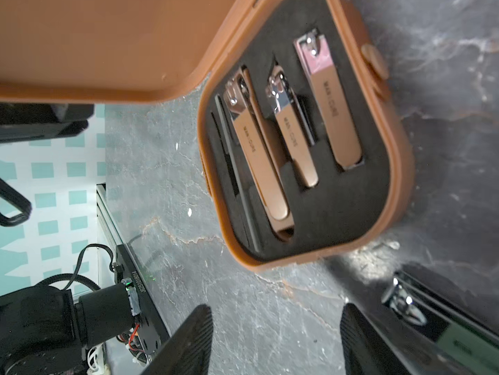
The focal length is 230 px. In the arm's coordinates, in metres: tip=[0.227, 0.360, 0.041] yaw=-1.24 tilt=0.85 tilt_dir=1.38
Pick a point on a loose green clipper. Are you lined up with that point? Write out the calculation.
Loose green clipper: pixel (471, 348)
Going straight down, the gripper lands at: (322, 295)
Offset right in the picture ≈ 0.058 m
Offset up in the picture ≈ 0.006 m (as if seen from straight overhead; perspective puts the point's pixel below the landing spot)
Picture right, in the arm's axes = (cos(yaw), sin(yaw)) = (cos(-1.24), sin(-1.24)) = (0.325, -0.946)
Picture up, in the arm's axes = (-sin(yaw), cos(yaw)) = (0.946, 0.325)
Move = offset right · picture right + offset up · picture up = 0.058 · (0.325, -0.946) + 0.006 · (0.946, 0.325) = (0.025, -0.053) m
Goal = tip + move = (0.227, 0.360) + (0.025, -0.053) = (0.252, 0.307) m
Distance to move = √(0.025² + (-0.053)²) = 0.059 m
Lined up (within 0.02 m)? 0.059 ≥ 0.02, so no
